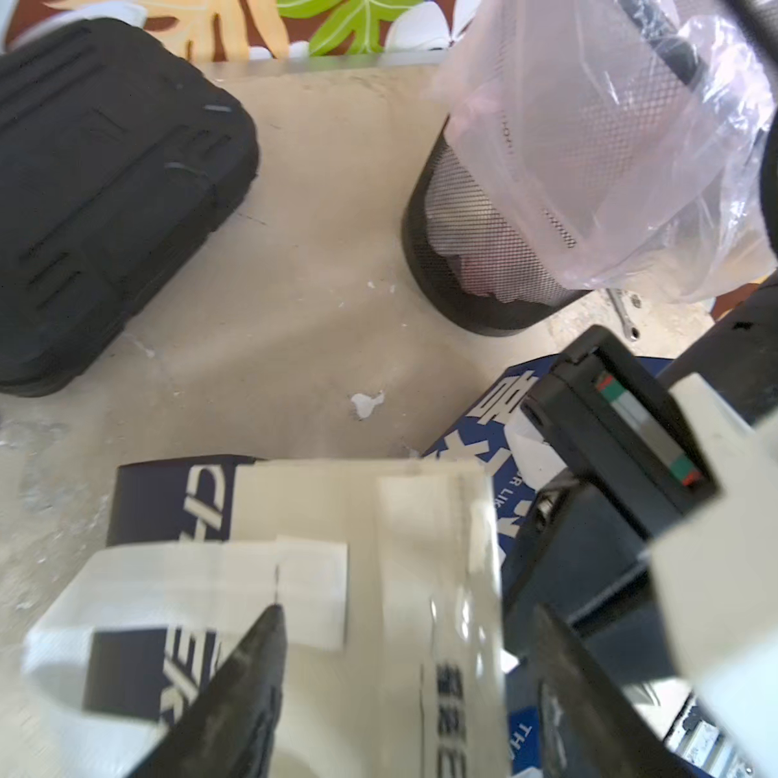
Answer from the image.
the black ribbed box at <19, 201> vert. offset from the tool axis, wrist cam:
6.3 cm up.
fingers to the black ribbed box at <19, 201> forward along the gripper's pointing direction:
20.5 cm.
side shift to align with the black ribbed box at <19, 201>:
22.4 cm to the left.
